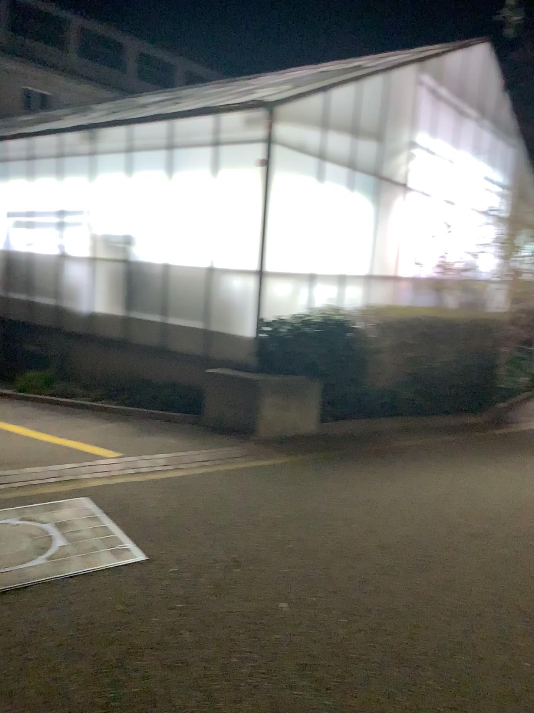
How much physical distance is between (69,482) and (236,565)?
160 cm

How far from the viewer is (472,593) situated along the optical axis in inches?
136

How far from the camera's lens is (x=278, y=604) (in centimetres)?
316

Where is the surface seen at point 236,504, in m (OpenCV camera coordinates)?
(-0.23, 1.19, 4.53)

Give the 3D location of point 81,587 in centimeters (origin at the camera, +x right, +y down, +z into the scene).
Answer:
(-99, 127, 315)

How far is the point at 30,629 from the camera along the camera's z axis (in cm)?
276

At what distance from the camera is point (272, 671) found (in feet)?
8.55

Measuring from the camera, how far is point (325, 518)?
4.41m

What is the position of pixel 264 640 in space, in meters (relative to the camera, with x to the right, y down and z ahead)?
(-0.01, 1.40, 2.83)

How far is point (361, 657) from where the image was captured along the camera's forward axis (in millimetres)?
2766

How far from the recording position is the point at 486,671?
8.99ft

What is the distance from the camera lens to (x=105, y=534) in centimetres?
376

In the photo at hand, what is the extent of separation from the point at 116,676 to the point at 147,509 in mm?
1775

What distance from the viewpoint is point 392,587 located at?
344cm
